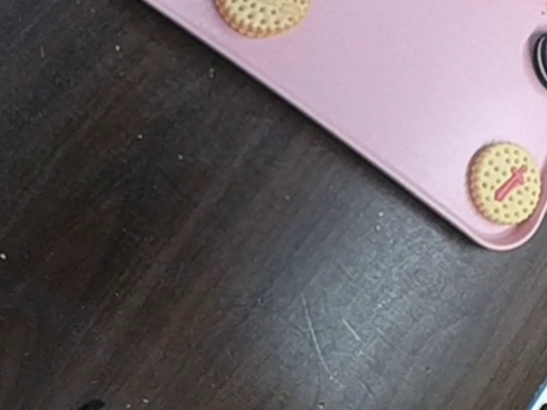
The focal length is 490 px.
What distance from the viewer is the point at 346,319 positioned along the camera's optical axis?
0.253m

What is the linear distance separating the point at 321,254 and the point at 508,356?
0.139 meters

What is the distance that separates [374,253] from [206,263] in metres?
0.087

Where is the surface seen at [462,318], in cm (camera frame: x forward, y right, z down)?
(26.6, 10.8, 6.6)

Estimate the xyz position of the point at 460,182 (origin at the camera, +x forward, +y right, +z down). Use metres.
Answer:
(0.265, 0.105, -0.012)

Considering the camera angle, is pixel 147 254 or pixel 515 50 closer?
pixel 147 254

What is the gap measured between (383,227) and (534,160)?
0.111 m

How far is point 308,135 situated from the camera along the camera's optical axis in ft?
0.824

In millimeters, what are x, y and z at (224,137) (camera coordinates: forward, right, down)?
(243, -25, -33)

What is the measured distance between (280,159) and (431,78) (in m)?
0.099

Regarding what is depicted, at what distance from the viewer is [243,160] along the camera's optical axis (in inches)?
9.62

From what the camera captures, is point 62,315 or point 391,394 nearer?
point 62,315

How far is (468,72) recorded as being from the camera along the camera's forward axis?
268mm

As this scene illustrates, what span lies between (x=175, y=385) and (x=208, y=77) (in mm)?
155

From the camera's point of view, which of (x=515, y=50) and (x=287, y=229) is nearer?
(x=287, y=229)

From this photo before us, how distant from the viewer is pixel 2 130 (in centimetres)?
22.1

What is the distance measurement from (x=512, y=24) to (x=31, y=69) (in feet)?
0.932

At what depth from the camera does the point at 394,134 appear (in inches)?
10.12

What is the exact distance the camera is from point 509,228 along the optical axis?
0.269m

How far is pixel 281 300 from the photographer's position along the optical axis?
0.247 meters

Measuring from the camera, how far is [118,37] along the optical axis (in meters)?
0.233
